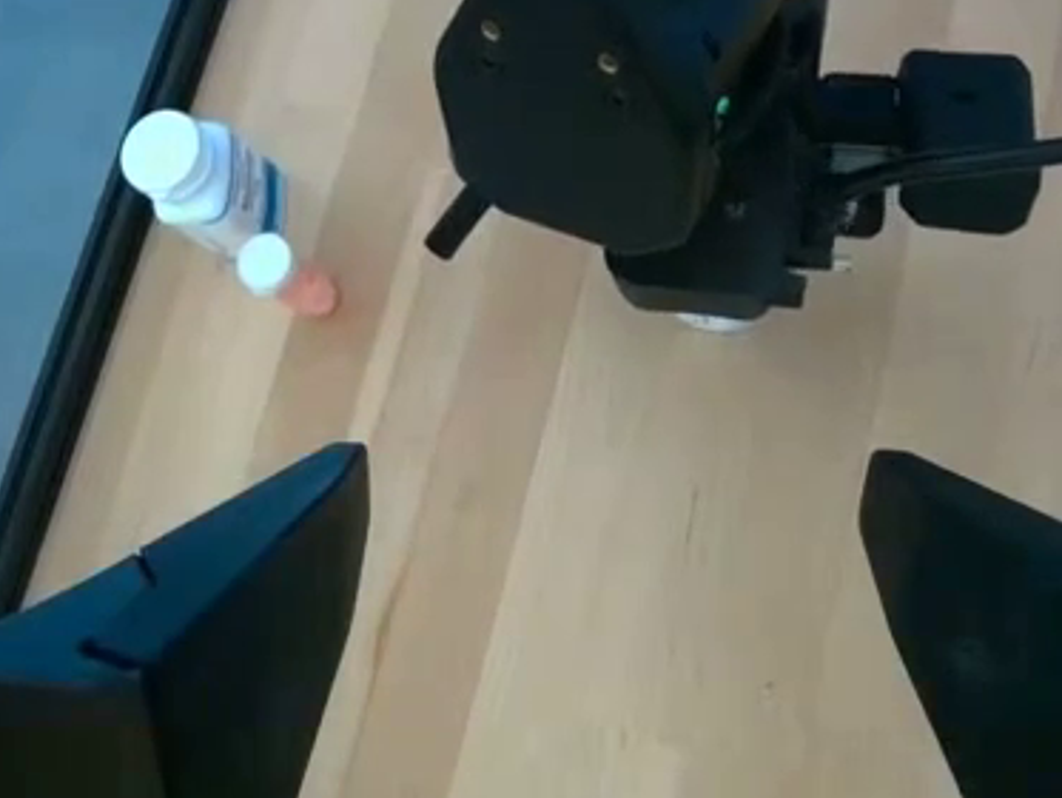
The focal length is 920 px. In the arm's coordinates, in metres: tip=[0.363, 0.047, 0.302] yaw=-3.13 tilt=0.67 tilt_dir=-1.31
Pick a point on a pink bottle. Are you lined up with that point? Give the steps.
Pink bottle: at (288, 280)
Where the gripper would land, going straight down: (701, 586)
Offset right in the picture ≈ -0.172 m
Offset up in the picture ≈ 0.133 m
Picture right, in the arm's axes = (cos(yaw), sin(yaw)) = (cos(-3.13), sin(-3.13)) = (-1.000, -0.012)
Picture up, in the arm's axes = (-sin(yaw), cos(yaw)) = (0.012, -1.000)
Move = offset right × picture right + offset up × picture up = -0.172 × (-1.000, -0.012) + 0.133 × (0.012, -1.000) = (0.174, -0.131) m
New position = tip + move = (0.363, 0.047) + (0.174, -0.131) = (0.537, -0.084) m
Length of the move = √(0.174² + (-0.131)²) = 0.218 m
Lined up (within 0.02 m)? 0.218 ≥ 0.02, so no
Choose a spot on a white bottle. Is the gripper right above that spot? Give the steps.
White bottle: at (214, 186)
Where the gripper would land, going straight down: (701, 586)
Offset right in the picture ≈ -0.208 m
Offset up in the picture ≈ 0.177 m
Picture right, in the arm's axes = (cos(yaw), sin(yaw)) = (cos(-3.13), sin(-3.13)) = (-1.000, -0.012)
Picture up, in the arm's axes = (-sin(yaw), cos(yaw)) = (0.012, -1.000)
Move = offset right × picture right + offset up × picture up = -0.208 × (-1.000, -0.012) + 0.177 × (0.012, -1.000) = (0.210, -0.175) m
New position = tip + move = (0.363, 0.047) + (0.210, -0.175) = (0.573, -0.128) m
Length of the move = √(0.210² + (-0.175)²) = 0.273 m
Lined up (within 0.02 m)? 0.273 ≥ 0.02, so no
